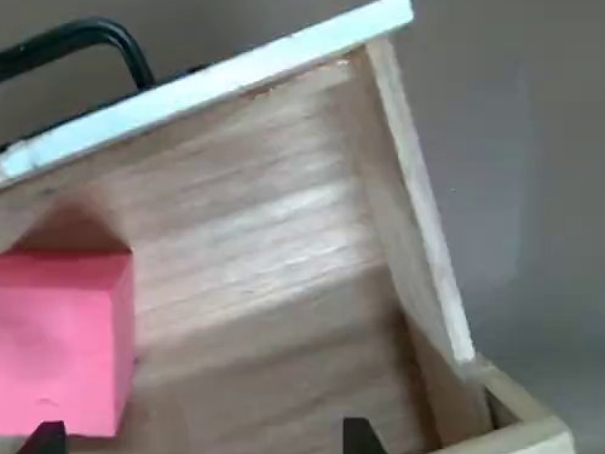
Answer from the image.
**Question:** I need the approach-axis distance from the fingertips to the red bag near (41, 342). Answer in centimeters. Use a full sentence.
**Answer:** The remaining forward travel before the fingers are even with the red bag near (41, 342) is 1.2 cm.

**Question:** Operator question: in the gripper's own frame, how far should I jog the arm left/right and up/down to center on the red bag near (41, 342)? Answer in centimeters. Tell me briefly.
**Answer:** Move 6.0 cm left and 2.4 cm up.

